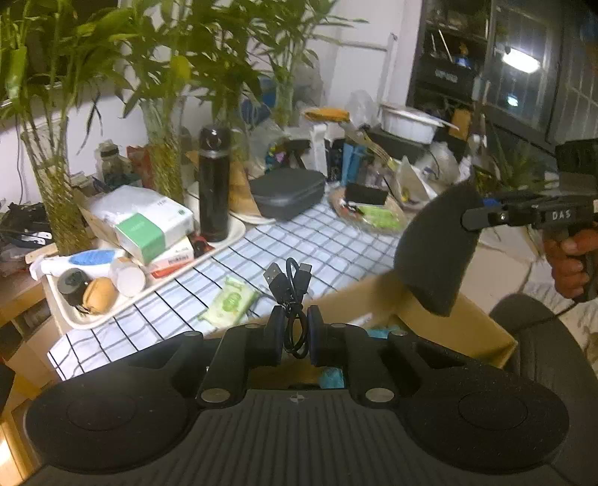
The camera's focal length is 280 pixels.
(1) camera to the black-and-white checked cloth @ (299, 243) distance pls
Solution: It's roughly 60.9 centimetres from the lens.
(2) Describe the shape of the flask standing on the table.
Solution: The flask is a tall, upright cylinder.
(3) From the camera, how far is point (333, 74)?
Solution: Its depth is about 129.6 centimetres.
(4) Is it the case that point (228, 32) is closer to the camera than point (507, 237)? True or false?
Solution: True.
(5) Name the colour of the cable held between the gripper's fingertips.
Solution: Black
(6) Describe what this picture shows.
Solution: A black gripper holds a bundled cable above an open cardboard box, in front of a cluttered table with a checked cloth and leafy plants in glass vases, while a hand holds another device at the right.
(7) Please estimate how far point (333, 74) lies from the black-and-white checked cloth @ (299, 243).
Solution: 118.5 centimetres or so.
